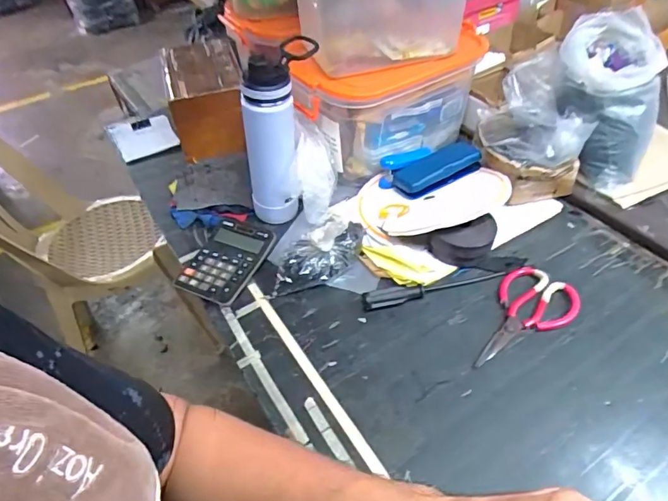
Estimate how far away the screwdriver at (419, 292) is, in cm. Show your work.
Edge pixels: (361, 302), (505, 274)
Real size across the line of sight: about 21.1 cm
Apparent size = sqrt((505 - 361)^2 + (302 - 274)^2) = 147 px
Focal length: about 460 px
Depth = focal length * real size / apparent size = 460 * 21.1 / 147 = 66.0 cm
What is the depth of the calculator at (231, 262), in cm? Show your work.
Edge pixels: (254, 223), (199, 297)
Real size across the line of sight: about 14.4 cm
Apparent size = sqrt((254 - 199)^2 + (297 - 223)^2) = 92 px
Depth = focal length * real size / apparent size = 460 * 14.4 / 92 = 72.0 cm
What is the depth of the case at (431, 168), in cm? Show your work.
Edge pixels: (397, 189), (477, 148)
Real size across the line of sight: about 15.3 cm
Apparent size = sqrt((477 - 397)^2 + (189 - 148)^2) = 90 px
Depth = focal length * real size / apparent size = 460 * 15.3 / 90 = 78.2 cm
